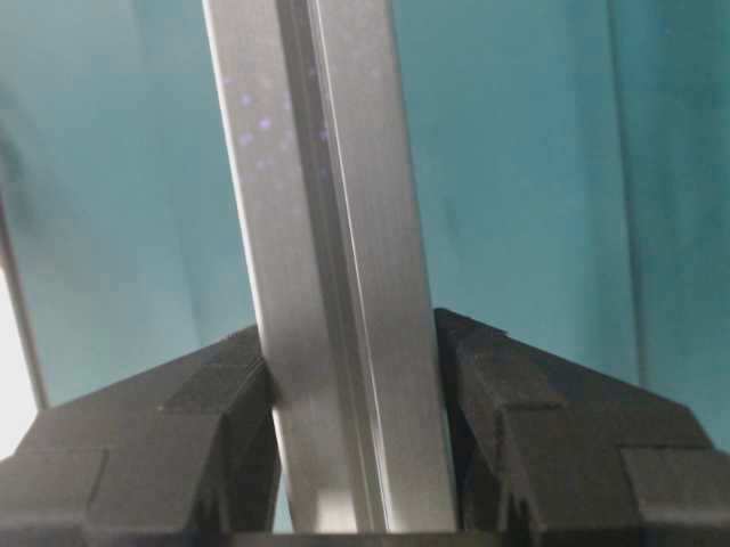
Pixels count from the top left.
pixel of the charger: No charger in this image.
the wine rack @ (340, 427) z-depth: Not in view.
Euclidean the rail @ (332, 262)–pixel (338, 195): 1.0 cm.
